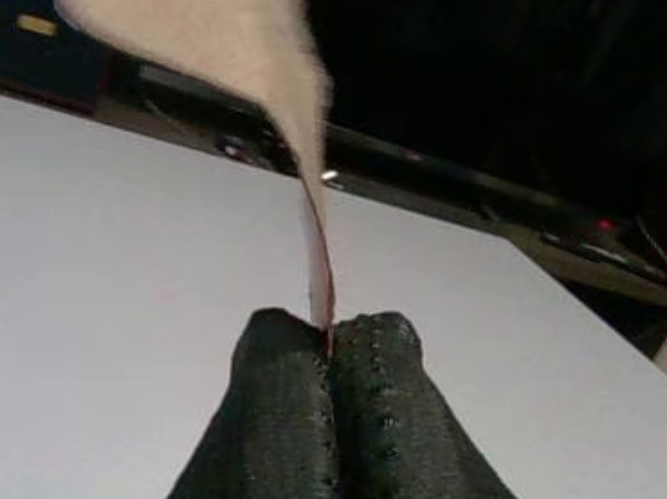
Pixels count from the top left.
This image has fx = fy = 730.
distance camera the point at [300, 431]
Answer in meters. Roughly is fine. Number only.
0.07
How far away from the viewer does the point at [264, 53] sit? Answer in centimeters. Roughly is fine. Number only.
11
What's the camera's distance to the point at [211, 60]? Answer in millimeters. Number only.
102
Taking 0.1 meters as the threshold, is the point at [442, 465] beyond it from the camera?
nope
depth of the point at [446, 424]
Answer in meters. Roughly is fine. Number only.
0.07
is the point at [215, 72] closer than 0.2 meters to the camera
yep
